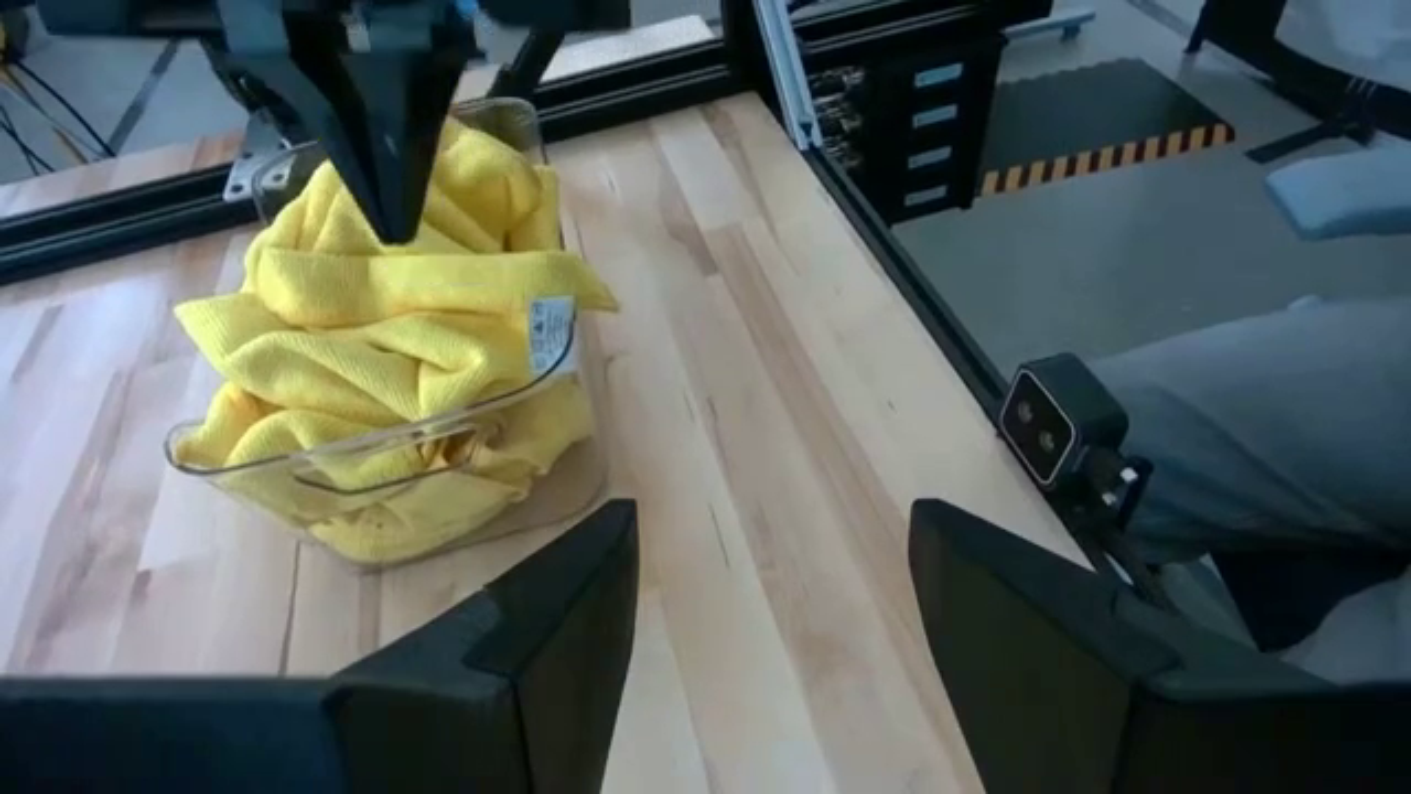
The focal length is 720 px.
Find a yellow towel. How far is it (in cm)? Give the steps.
Pixel: (364, 338)
Endpoints: (252, 498), (557, 198)
Apparent size = √((557 − 252)² + (498 − 198)²) = 428 px
Physical size ≈ 18.8 cm
Depth = focal length × physical size / apparent size = 720 × 18.8 / 428 = 31.6 cm
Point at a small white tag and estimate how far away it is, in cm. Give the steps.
Pixel: (552, 309)
Endpoints: (553, 298), (553, 367)
Apparent size = 367 − 298 = 69 px
Physical size ≈ 2.9 cm
Depth = focal length × physical size / apparent size = 720 × 2.9 / 69 = 30.3 cm
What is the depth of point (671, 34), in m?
0.685
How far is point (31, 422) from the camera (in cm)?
45.2
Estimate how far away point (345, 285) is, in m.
0.315
